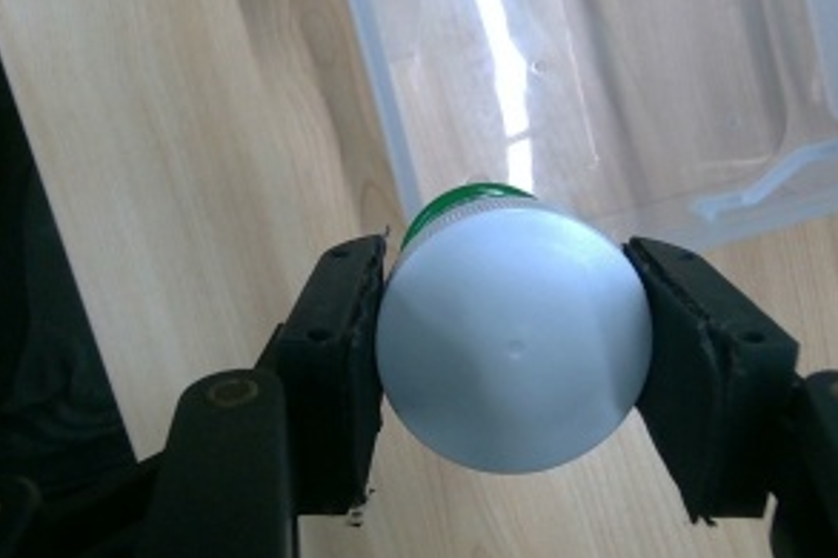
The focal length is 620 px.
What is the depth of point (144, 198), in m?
0.267
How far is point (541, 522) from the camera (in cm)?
28.8
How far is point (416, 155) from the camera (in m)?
0.274
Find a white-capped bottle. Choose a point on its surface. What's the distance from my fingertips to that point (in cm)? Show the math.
Where the fingertips would meet: at (499, 281), depth ≈ 11.2 cm
White-capped bottle: at (504, 341), depth ≈ 8.7 cm
Forward = object depth - fingertip depth = 8.7 - 11.2 = -2.5 cm
Right of the fingertips ≈ -0.1 cm
Down from the fingertips ≈ 0.7 cm
Distance = √(forward² + right² + down²) = √((-2.5)² + (-0.1)² + 0.7²) = 2.6 cm
